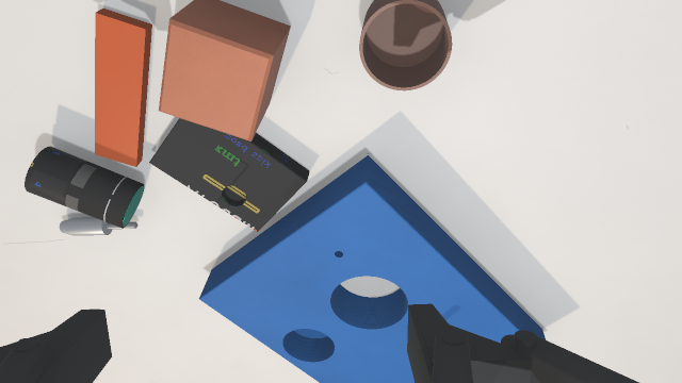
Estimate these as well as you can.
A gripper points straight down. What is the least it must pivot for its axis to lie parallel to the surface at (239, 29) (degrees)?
0
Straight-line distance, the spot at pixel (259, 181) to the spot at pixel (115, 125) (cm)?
7.5
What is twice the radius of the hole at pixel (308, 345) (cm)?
3.2
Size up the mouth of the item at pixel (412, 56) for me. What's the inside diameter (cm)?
3.3
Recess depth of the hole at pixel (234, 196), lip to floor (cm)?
0.5
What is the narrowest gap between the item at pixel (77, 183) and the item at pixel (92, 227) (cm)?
0.8
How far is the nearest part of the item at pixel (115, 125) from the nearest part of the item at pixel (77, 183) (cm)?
0.6
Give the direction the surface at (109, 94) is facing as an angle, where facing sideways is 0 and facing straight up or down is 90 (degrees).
90
